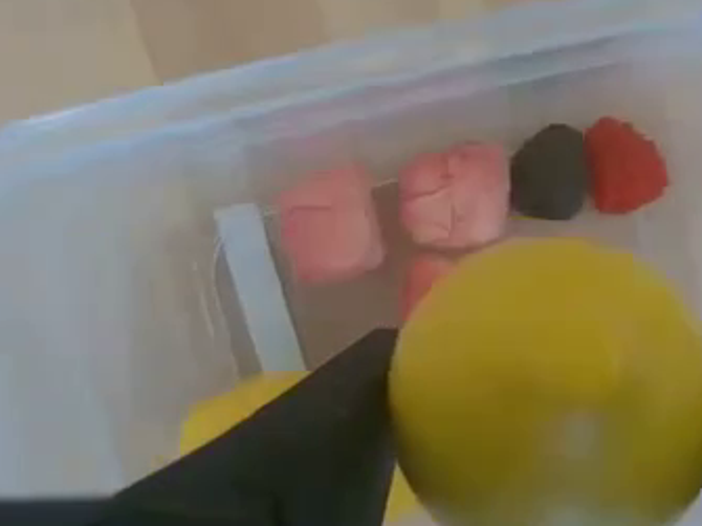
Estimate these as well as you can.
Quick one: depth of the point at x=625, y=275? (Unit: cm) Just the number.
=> 8.2
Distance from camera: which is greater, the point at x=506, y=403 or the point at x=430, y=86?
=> point at x=430, y=86
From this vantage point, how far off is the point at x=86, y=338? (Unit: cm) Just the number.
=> 20.1
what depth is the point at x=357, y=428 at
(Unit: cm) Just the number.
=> 8.5
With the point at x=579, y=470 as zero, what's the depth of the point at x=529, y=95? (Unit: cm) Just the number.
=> 11.9
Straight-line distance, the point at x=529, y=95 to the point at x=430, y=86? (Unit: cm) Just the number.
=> 2.9
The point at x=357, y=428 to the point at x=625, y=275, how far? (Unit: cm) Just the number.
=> 3.9
